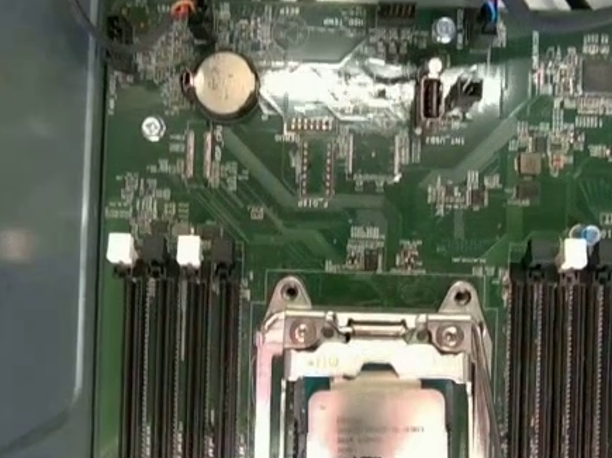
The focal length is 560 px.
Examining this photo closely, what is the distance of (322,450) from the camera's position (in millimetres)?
169

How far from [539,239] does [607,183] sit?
0.131 feet

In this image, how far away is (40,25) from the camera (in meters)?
0.152

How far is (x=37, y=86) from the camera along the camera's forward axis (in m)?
0.150

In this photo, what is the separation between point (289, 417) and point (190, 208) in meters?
0.075

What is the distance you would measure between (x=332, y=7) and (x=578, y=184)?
10.0 centimetres

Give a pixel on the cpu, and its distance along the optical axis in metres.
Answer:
[377,419], 0.169 metres

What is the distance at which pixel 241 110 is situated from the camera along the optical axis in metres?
0.181

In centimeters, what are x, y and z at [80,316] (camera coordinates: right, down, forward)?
(-7.0, 2.8, 17.5)

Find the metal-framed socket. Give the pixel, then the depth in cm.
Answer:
[363, 332], 17.3 cm

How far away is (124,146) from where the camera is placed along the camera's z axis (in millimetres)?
186

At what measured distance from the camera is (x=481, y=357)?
0.175 metres

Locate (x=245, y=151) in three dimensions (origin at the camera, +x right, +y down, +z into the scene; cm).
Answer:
(-2.0, -2.5, 18.5)

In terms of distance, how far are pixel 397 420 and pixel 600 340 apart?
0.070 metres

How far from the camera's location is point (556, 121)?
0.183 metres

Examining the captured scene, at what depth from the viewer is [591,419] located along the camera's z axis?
0.560ft
